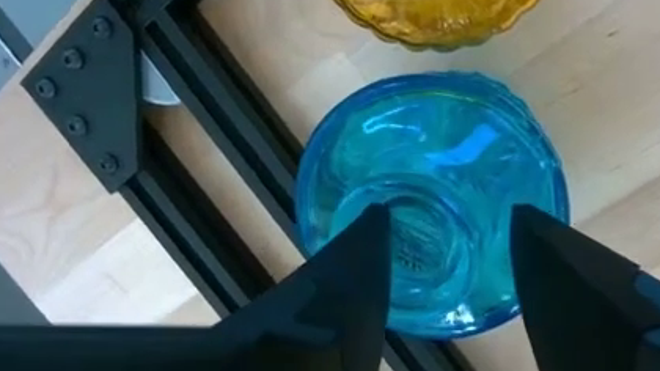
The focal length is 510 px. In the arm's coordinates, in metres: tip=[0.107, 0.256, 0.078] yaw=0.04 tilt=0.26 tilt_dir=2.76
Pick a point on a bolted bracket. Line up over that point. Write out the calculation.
Bolted bracket: at (87, 98)
Going straight down, the gripper lands at: (455, 206)
Offset right in the picture ≈ -0.159 m
Offset up in the picture ≈ 0.011 m
Picture right, in the arm's axes = (cos(yaw), sin(yaw)) = (cos(0.04), sin(0.04)) = (0.999, 0.040)
Picture up, in the arm's axes = (-sin(yaw), cos(yaw)) = (-0.040, 0.999)
Move = offset right * picture right + offset up * picture up = -0.159 * (0.999, 0.040) + 0.011 * (-0.040, 0.999) = (-0.159, 0.005) m
Goal = tip + move = (0.107, 0.256) + (-0.159, 0.005) = (-0.052, 0.261) m
Distance to move = sqrt((-0.159)^2 + 0.005^2) = 0.159 m
Already lined up (within 0.02 m)? 0.159 >= 0.02, so no
